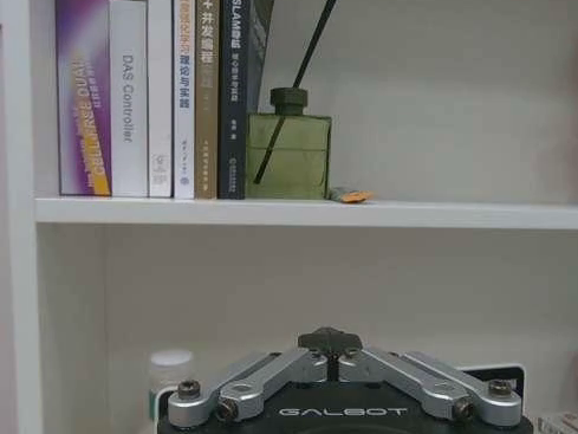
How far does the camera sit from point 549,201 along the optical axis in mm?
706

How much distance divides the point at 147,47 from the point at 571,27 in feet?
2.041

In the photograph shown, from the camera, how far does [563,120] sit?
0.697m

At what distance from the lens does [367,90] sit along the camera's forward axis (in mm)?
643

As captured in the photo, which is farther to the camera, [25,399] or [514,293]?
[514,293]

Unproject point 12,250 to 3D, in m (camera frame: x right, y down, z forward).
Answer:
(-0.210, 0.025, 0.358)

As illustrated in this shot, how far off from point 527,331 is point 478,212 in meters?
0.408

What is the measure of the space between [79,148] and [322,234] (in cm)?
33.8

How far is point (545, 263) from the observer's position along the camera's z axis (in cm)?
71.2

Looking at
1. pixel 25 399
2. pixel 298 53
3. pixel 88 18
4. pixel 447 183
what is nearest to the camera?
pixel 25 399

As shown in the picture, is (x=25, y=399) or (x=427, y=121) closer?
(x=25, y=399)

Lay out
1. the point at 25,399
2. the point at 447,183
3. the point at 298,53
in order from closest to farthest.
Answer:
the point at 25,399 → the point at 298,53 → the point at 447,183

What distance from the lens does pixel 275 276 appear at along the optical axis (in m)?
0.642

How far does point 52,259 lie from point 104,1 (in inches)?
8.90

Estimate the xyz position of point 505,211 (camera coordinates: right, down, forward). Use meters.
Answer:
(0.200, -0.005, 0.422)

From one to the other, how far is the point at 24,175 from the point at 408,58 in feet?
1.656

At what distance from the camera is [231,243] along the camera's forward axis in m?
0.629

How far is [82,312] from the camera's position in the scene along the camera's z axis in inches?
19.47

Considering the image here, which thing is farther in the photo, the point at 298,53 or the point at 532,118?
the point at 532,118

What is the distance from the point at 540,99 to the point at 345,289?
0.408 metres

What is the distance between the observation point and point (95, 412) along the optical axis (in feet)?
1.802

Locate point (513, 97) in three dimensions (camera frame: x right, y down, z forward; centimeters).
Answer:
(33.2, -17.6, 68.0)

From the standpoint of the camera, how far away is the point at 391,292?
2.206 feet
